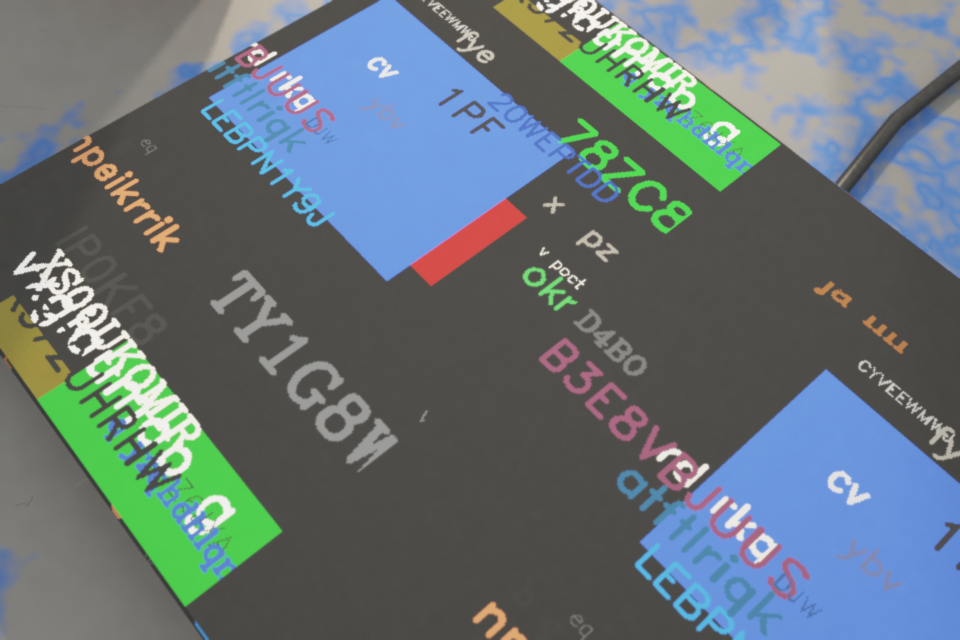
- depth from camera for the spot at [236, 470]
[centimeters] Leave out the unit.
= 18.2
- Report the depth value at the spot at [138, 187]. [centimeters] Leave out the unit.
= 21.5
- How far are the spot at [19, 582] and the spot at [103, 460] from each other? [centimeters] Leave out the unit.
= 3.9
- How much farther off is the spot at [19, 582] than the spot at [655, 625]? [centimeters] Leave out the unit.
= 2.8
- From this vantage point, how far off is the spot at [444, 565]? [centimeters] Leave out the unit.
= 17.4
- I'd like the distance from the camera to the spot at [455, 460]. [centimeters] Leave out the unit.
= 18.4
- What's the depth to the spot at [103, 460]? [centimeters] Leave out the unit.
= 18.2
